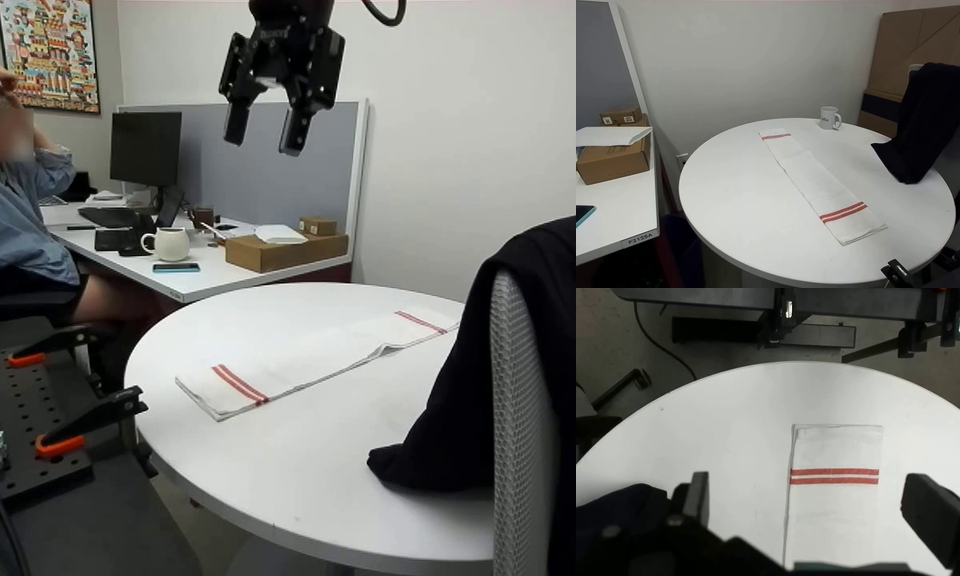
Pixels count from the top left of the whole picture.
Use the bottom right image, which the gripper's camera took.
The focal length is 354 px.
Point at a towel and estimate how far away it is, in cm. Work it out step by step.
Location: (833, 503)
Endpoints: (788, 493), (877, 498)
Size in the image = sqrt((877 - 788)^2 + (498 - 493)^2) = 89 px
Physical size: about 15.3 cm
Depth = focal length * physical size / size in the image = 354 * 15.3 / 89 = 60.9 cm
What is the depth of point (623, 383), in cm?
137.4
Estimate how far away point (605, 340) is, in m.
1.432
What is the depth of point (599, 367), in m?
1.444
